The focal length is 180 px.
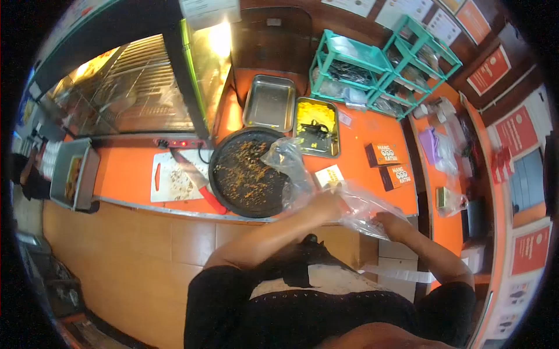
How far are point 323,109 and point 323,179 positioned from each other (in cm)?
38.7

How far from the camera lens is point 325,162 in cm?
76.0

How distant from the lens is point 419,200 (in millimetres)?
1100

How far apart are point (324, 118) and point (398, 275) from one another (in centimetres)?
105.1

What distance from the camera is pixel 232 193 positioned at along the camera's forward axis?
614 millimetres

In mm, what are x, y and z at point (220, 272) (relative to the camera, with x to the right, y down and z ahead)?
(-113, 168, 265)

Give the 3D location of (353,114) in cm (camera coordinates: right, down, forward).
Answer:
(37.3, -34.1, 88.9)

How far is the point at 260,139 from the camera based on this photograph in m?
0.712

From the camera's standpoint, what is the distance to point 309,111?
33.30 inches

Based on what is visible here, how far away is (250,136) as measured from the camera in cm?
70.4

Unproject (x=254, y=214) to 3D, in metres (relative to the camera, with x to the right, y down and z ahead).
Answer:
(-0.106, 0.132, 0.598)

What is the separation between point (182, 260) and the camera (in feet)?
4.146

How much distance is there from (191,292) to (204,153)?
1.805 ft

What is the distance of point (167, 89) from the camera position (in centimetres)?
31.0

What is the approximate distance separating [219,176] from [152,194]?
31.3 centimetres

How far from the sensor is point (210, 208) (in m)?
0.612

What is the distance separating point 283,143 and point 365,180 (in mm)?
439

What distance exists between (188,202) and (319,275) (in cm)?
53.1
